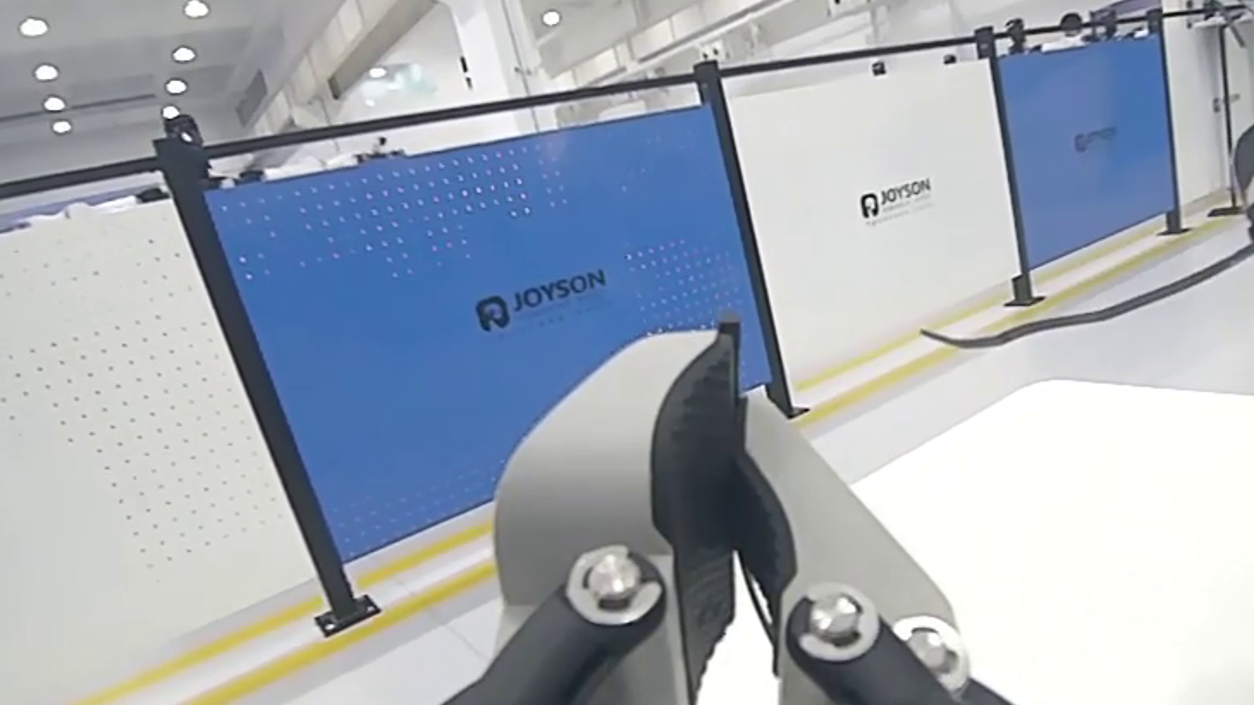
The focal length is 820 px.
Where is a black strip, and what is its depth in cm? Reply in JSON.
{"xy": [184, 169], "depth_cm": 179.9}
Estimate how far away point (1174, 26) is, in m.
3.871
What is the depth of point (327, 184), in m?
2.018
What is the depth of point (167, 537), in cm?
185.2
